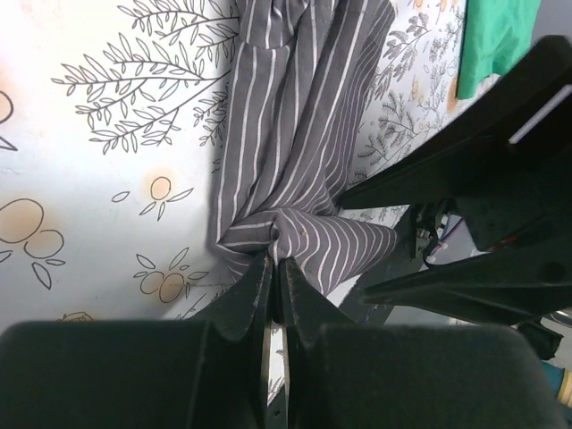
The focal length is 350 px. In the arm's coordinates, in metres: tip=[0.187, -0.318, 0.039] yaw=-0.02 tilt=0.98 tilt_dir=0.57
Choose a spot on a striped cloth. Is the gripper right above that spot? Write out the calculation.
Striped cloth: pixel (308, 54)
Where the gripper would land: (237, 244)
Error right in the picture ≈ 0.026 m
Error up in the picture ≈ 0.082 m
Picture right, in the arm's axes = (cos(yaw), sin(yaw)) = (cos(-0.02), sin(-0.02)) = (1.000, -0.020)
Picture up, in the arm's axes = (-sin(yaw), cos(yaw)) = (0.020, 1.000)
Move = error right × picture right + error up × picture up = 0.026 × (1.000, -0.020) + 0.082 × (0.020, 1.000) = (0.028, 0.081) m
Target = tip + move = (0.187, -0.318) + (0.028, 0.081) = (0.215, -0.237) m
Length of the move = √(0.028² + 0.081²) = 0.086 m
Lined up (within 0.02 m)? 0.086 ≥ 0.02, so no
